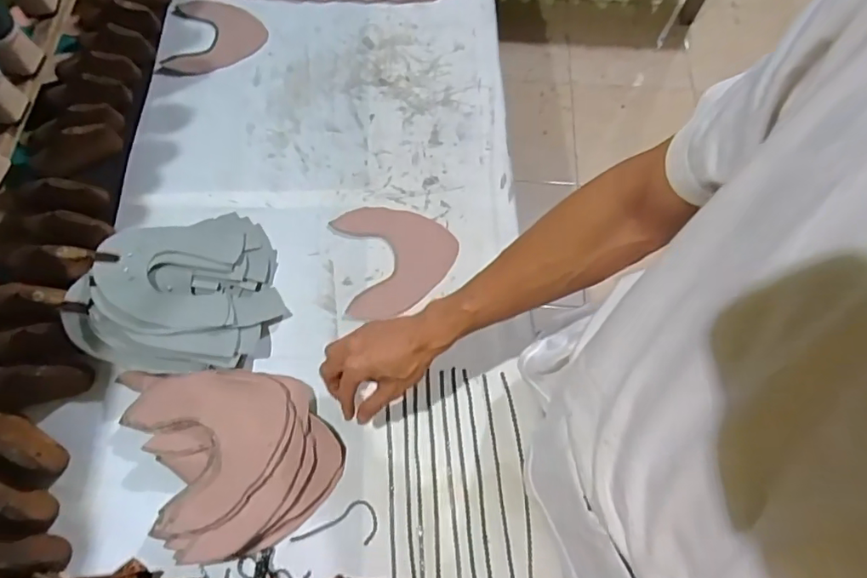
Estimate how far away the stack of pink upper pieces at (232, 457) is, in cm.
62.5
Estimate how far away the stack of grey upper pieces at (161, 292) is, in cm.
67.1
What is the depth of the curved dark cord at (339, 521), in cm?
60.3
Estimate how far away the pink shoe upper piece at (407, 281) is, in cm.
73.9
